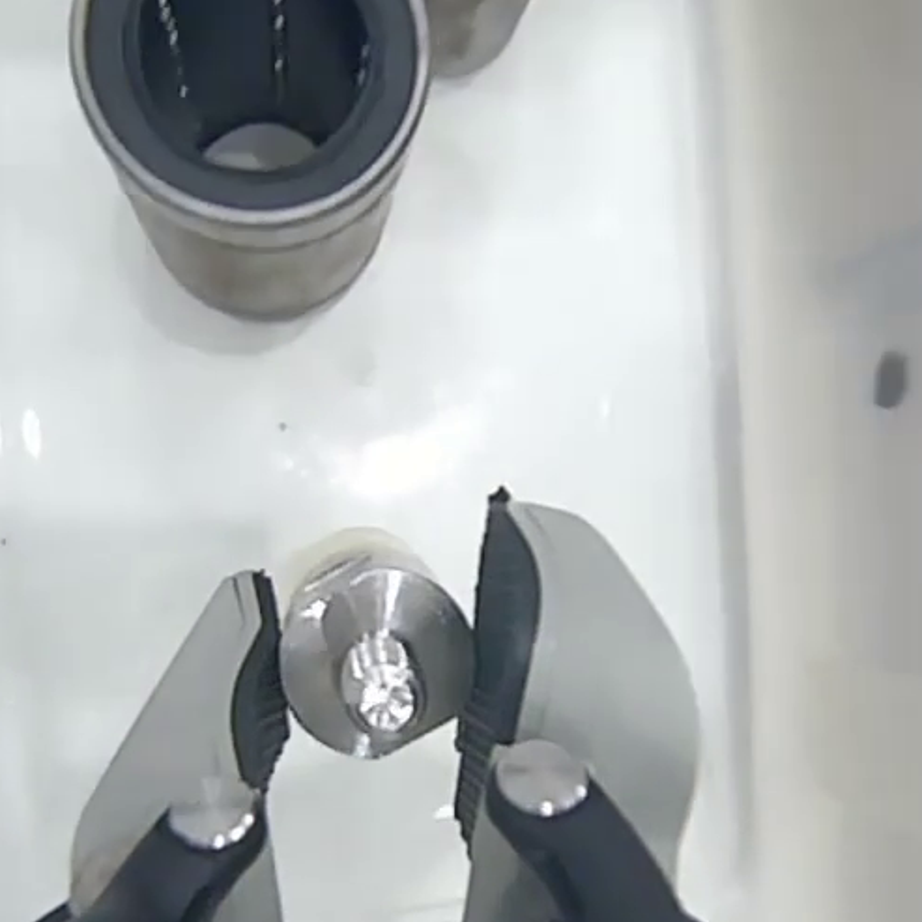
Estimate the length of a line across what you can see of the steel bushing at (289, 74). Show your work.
Real span ≈ 5.0 cm
Edges: (115, 165), (422, 5)
Span in pixels = √((422 − 115)² + (165 − 5)²) = 346 px
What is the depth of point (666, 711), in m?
0.102
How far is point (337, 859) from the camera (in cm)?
21.0
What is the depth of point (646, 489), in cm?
21.1
